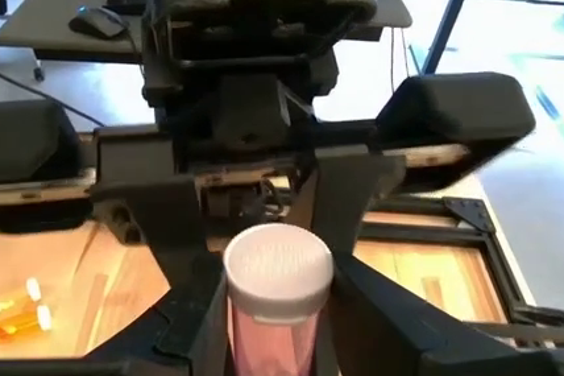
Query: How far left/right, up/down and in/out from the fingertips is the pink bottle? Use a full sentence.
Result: Relative to the jaws and in their own frame, the pink bottle is 0.1in left, 0.3in up and 0.3in back.
